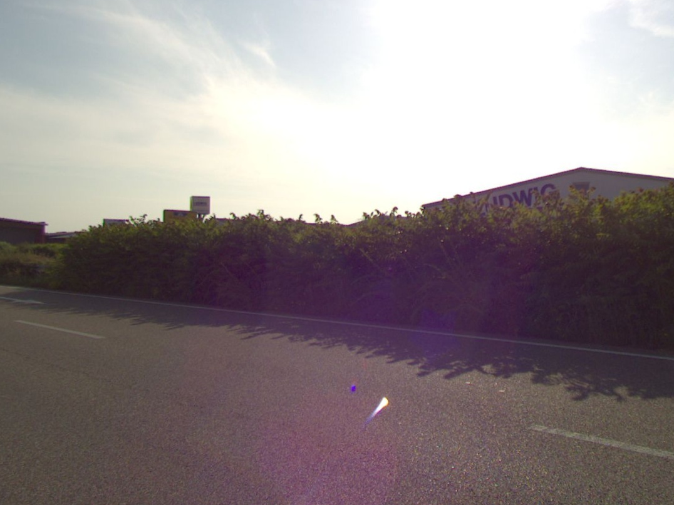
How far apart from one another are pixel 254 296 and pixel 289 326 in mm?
3681

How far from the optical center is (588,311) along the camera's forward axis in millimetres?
9836

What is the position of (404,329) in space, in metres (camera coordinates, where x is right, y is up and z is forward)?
(1.18, -1.29, 10.72)

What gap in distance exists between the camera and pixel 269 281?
1527 centimetres

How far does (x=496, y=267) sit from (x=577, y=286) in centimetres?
163

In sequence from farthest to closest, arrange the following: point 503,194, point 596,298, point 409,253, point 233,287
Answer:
point 503,194, point 233,287, point 409,253, point 596,298

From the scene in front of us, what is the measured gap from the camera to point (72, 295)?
21.3 m

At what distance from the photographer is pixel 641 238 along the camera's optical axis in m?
9.03

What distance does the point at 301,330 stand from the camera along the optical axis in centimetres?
1096

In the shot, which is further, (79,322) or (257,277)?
(257,277)

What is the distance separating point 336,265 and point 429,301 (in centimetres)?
277

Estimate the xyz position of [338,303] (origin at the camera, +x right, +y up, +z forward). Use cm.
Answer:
(6, -109, 1379)

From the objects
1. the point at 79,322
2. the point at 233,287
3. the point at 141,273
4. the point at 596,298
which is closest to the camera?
the point at 596,298

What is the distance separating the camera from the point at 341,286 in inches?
537

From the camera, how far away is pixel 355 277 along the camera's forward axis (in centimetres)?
1366

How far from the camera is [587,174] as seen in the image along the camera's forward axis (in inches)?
2005

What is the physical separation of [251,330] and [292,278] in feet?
11.2

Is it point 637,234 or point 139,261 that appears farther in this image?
point 139,261

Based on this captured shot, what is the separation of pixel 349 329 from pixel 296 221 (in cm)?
550

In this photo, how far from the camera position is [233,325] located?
11.9m

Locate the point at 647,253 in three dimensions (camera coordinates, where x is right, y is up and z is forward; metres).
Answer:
(4.68, -0.01, 9.06)

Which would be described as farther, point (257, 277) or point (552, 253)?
point (257, 277)

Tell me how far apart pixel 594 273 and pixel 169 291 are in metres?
12.2
